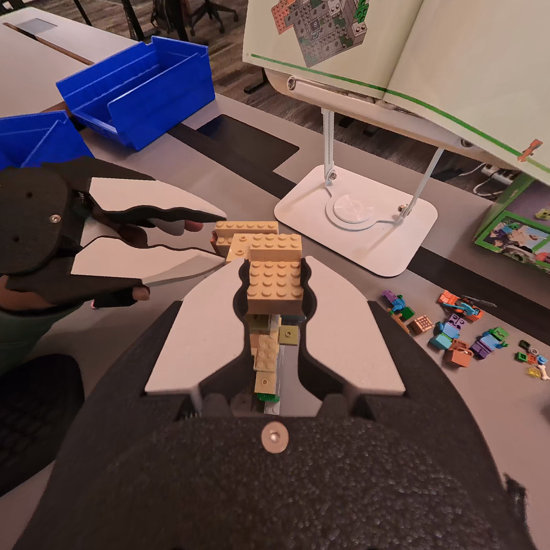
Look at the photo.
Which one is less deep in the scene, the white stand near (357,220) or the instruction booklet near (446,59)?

The instruction booklet, it seems.

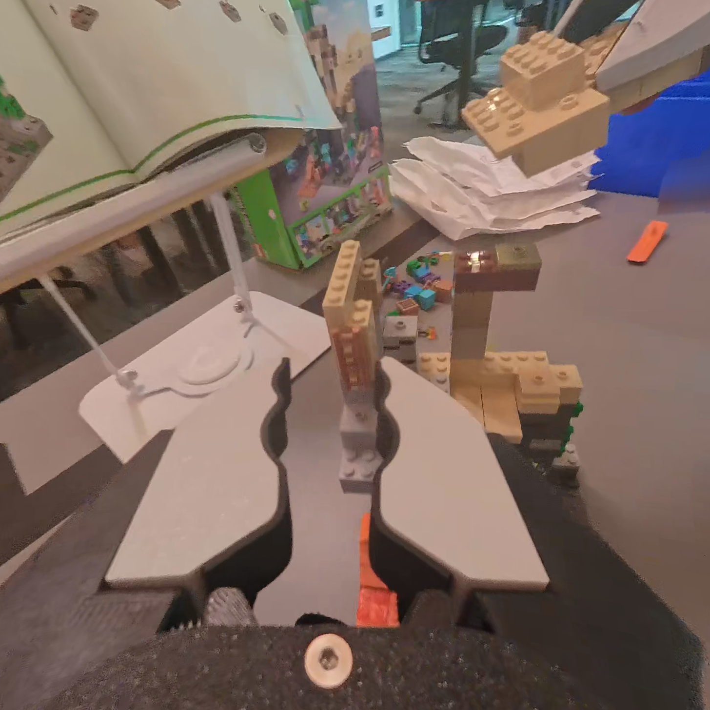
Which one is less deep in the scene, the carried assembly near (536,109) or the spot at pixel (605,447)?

The carried assembly near (536,109), it seems.

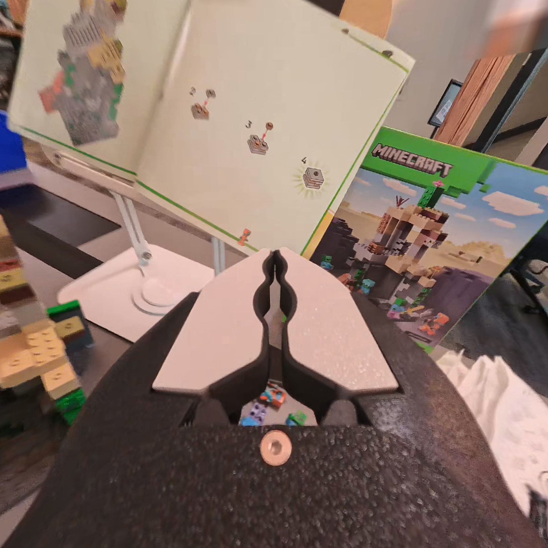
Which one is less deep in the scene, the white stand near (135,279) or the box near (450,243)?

The box, it seems.

